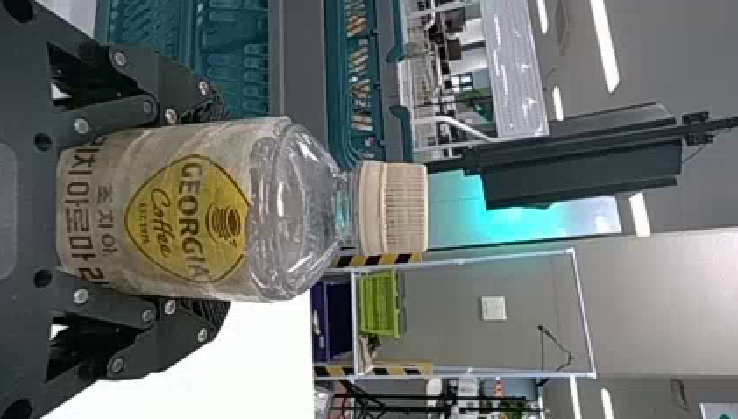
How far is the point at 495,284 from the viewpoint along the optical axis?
6.917ft

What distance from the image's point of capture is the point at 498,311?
81.82 inches

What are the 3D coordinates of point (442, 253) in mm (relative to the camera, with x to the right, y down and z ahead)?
(438, 260, 2257)

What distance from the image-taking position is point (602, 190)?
1.473 metres

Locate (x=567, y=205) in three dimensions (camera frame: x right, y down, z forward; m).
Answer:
(1.094, -0.019, 2.078)

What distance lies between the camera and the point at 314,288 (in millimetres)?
1828

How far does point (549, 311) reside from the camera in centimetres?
199.8

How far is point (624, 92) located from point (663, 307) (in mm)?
2777

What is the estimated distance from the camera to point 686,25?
2.834 m

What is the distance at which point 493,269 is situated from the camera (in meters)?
2.126

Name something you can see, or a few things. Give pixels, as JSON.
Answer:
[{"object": "clear bottle", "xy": [207, 211]}]

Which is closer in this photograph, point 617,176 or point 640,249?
point 617,176

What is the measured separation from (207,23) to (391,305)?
1.739m

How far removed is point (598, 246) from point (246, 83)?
84.44 inches

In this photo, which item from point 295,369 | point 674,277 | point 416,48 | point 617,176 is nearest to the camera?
point 295,369

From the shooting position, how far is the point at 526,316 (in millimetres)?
2030

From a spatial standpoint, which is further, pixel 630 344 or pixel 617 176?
pixel 630 344

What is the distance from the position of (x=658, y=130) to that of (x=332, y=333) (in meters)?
1.655
